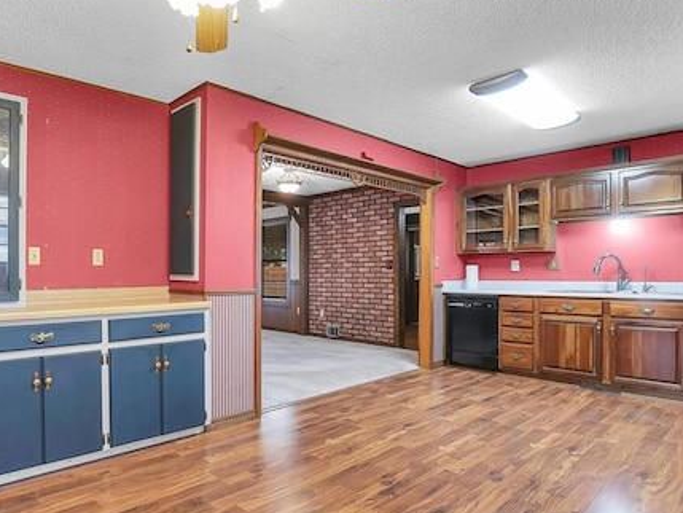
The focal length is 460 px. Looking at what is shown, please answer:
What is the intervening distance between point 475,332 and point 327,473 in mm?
3339

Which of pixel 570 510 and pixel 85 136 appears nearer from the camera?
pixel 570 510

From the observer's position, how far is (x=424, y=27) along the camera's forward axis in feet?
8.72

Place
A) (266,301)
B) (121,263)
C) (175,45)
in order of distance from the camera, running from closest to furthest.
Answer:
(175,45), (121,263), (266,301)

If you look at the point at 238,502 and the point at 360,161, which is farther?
the point at 360,161

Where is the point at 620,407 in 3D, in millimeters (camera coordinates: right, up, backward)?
(2270, -1260, -4171)

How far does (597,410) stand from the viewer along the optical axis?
4.05 meters

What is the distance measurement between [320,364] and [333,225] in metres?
2.94

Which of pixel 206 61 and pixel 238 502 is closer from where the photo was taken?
pixel 238 502

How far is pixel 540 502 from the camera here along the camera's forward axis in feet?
7.80

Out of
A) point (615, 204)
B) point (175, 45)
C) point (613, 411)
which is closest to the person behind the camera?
point (175, 45)

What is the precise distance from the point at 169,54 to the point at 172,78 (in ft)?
1.14

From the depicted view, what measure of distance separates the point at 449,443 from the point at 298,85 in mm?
2644

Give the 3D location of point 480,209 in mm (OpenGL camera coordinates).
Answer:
(1635, 556, -5985)

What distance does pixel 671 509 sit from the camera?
239cm

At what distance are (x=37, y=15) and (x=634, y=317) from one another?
511 centimetres

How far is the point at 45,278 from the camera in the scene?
2.83 meters

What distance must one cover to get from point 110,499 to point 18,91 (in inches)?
99.6

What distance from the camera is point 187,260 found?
10.9 ft

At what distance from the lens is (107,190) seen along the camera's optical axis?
3.17m

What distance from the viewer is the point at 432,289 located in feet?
18.4

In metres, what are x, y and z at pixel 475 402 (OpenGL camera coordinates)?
(1.11, -1.25, -4.12)

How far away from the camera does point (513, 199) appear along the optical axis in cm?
565
